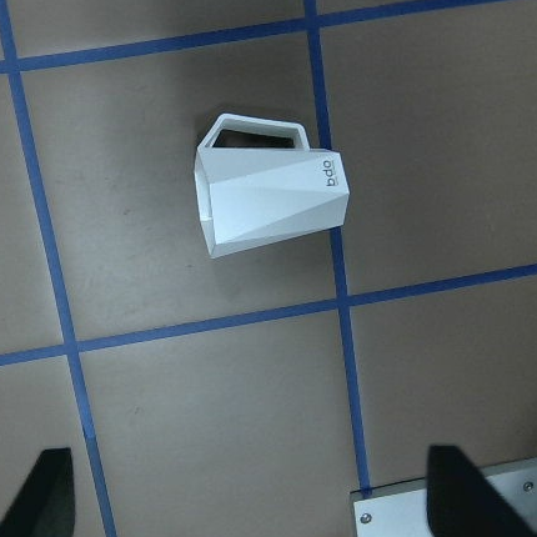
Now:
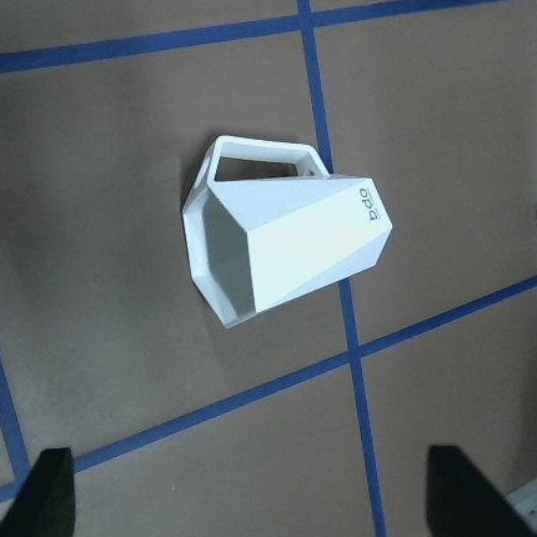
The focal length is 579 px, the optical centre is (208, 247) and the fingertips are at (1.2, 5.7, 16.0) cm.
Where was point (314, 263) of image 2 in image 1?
[267, 215]
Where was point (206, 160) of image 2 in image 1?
[210, 131]
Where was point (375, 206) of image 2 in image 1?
[335, 175]
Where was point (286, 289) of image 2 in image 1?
[238, 232]
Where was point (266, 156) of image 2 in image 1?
[262, 131]
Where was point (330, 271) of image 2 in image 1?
[286, 224]
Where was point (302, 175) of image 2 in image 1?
[291, 147]
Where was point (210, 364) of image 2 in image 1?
[211, 288]
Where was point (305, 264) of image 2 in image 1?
[261, 214]
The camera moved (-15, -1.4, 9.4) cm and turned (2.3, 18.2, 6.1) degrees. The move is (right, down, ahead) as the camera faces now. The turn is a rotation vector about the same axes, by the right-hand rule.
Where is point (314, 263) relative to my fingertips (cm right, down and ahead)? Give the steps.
Same point in image 1: (267, 215)
Lens distortion: small
With the camera's turn undone = (267, 215) rotated by (-2.3, -18.2, -6.1) degrees = (79, 242)
Shift in x = 79 - 314 = -235 px
Pixels from centre = 79 - 208 = -129 px
Depth = (focal length * move right - pixels from centre * move ahead) / shift = (579 * (-15) - (-129) * 9.4) / (-235) = (-8685 - (-1212.6)) / (-235) = -7472.4 / (-235) = 31.8 cm
Right of the camera = (x - centre x) * depth / focal length = (314 - 208) * 31.8 / 579 = 5.8 cm
Down from the camera = (y - centre y) * depth / focal length = (263 - 247) * 31.8 / 579 = 0.9 cm
Offset = (right, down, depth) - fingertips = (5.8, 0.9, 31.8) - (1.2, 5.7, 16.0) = (4.6, -4.8, 15.8) cm
Is that point where the fingertips would close? no
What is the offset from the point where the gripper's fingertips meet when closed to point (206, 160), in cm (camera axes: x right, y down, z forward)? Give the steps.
Same point in image 1: (210, 131)
Lens distortion: small
With the camera's turn undone = (210, 131) rotated by (-2.3, -18.2, -6.1) degrees = (9, 160)
Shift in x = 9 - 206 = -197 px
Pixels from centre = 9 - 208 = -199 px
Depth = (focal length * move right - pixels from centre * move ahead) / shift = (579 * (-15) - (-199) * 9.4) / (-197) = (-8685 - (-1870.6)) / (-197) = -6814.4 / (-197) = 34.6 cm
Right of the camera = (x - centre x) * depth / focal length = (206 - 208) * 34.6 / 579 = -0.1 cm
Down from the camera = (y - centre y) * depth / focal length = (160 - 247) * 34.6 / 579 = -5.2 cm
Offset = (right, down, depth) - fingertips = (-0.1, -5.2, 34.6) - (1.2, 5.7, 16.0) = (-1.3, -10.9, 18.6) cm
Is that point where the fingertips would close? no
